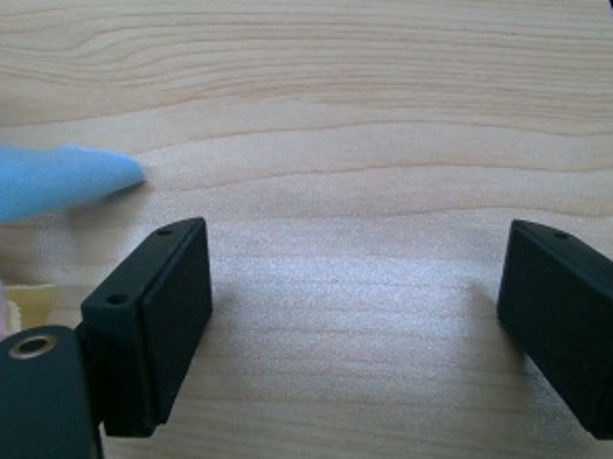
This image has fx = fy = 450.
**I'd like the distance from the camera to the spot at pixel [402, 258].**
I'd say 4.3 inches.

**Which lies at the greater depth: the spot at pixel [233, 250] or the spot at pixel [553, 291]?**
The spot at pixel [233, 250] is the more distant one.

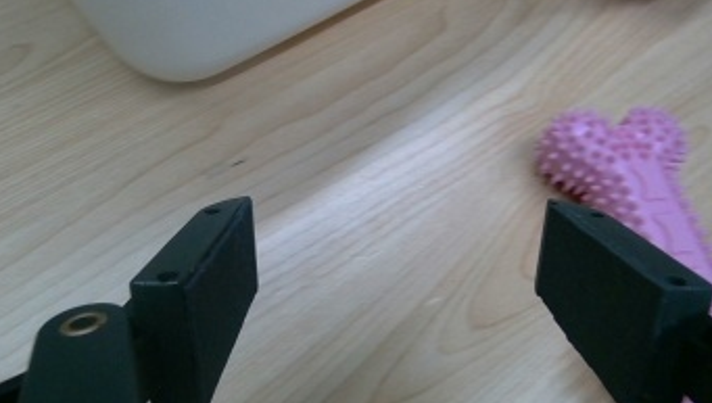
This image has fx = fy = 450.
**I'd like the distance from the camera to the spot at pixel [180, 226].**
I'd say 6.9 inches.

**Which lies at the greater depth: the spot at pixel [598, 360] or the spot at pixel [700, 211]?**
The spot at pixel [700, 211] is the more distant one.

